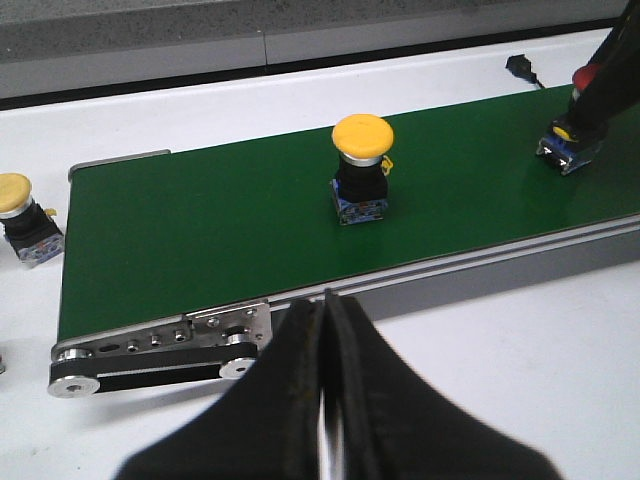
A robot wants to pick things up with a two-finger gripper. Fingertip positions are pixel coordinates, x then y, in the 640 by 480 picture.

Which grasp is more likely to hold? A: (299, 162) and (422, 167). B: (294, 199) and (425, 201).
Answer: A

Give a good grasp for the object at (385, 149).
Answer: [[316, 162], [405, 168]]

